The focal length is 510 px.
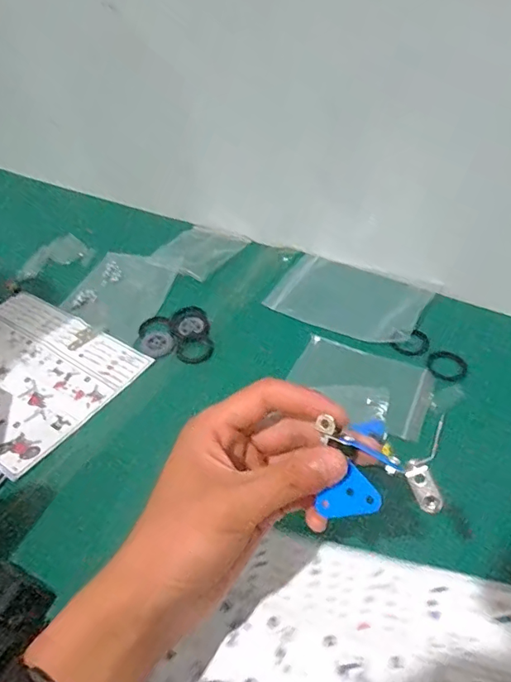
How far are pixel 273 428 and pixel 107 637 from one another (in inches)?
5.09

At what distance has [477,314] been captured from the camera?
0.54 meters

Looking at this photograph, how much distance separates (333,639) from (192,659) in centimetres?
8.8

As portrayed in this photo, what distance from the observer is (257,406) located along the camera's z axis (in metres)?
0.28

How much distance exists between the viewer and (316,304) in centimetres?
55.7

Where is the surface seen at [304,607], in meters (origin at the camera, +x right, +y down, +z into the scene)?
(0.032, 0.170, 0.326)

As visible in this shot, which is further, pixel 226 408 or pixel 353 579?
pixel 353 579

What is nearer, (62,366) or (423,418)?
(423,418)

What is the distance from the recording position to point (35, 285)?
0.64m

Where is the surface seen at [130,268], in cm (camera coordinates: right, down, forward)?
(-15.9, -9.2, 64.6)

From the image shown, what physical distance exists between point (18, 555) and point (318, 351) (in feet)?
1.00

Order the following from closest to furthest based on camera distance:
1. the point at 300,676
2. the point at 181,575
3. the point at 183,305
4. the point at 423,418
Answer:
the point at 181,575
the point at 300,676
the point at 423,418
the point at 183,305

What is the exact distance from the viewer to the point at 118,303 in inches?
23.49

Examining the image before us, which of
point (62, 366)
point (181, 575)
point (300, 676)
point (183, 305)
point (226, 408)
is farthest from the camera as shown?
point (183, 305)

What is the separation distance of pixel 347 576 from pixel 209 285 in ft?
1.19

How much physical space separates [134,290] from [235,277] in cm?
12.3

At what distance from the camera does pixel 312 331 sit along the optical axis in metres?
0.52

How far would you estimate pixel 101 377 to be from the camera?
0.51 m

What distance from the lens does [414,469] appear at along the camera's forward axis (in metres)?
0.23

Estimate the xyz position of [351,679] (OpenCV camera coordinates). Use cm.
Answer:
(5.6, 19.8, 29.9)

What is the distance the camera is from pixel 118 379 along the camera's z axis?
50.5cm

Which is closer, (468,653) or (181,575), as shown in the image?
(181,575)

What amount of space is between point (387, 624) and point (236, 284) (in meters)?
0.39
